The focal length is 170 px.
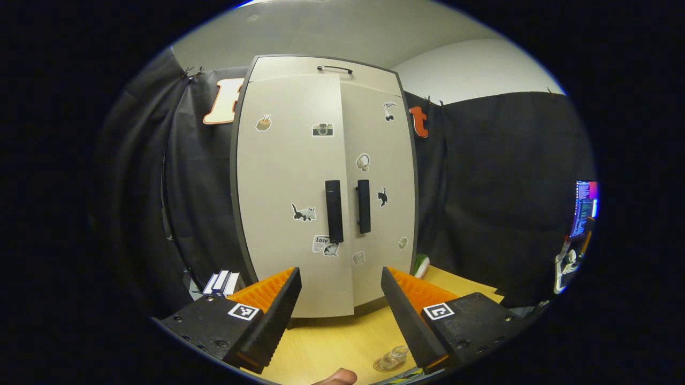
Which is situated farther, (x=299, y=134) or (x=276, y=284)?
(x=299, y=134)

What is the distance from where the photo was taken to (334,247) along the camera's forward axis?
14.18 inches

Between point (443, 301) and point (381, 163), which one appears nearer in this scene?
point (443, 301)

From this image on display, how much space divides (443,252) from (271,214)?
130.7 centimetres

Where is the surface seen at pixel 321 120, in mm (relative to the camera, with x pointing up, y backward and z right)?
(179, -331, -43)

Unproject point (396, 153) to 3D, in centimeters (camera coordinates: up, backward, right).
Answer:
(13.3, -45.9, 15.4)

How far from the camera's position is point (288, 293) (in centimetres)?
10.5

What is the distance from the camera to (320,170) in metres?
0.34

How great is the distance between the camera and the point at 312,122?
32.9cm

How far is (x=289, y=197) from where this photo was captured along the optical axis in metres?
0.34

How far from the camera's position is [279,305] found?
8.2 cm

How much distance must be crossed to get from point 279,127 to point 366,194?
265mm

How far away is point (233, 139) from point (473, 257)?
4.794ft

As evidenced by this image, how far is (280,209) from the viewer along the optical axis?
13.63 inches

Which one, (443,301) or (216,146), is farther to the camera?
(216,146)

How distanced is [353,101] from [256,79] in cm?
28.0

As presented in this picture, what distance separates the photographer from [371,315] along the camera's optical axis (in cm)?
49.3
